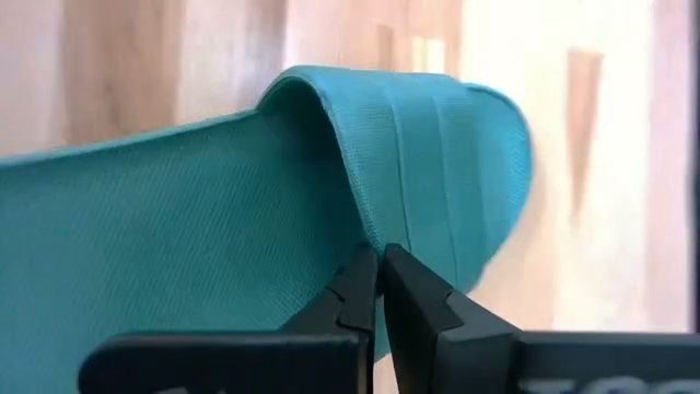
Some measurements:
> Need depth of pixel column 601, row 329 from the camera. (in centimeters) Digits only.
23.0
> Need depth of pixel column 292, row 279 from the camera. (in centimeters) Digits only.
15.4
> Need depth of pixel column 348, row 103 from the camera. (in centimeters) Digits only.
12.0
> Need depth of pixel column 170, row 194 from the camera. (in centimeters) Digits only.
13.8
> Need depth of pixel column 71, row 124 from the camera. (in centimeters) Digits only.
13.4
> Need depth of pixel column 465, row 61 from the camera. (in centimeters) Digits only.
19.9
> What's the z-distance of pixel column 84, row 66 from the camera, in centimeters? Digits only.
13.6
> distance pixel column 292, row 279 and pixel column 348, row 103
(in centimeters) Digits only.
7.9
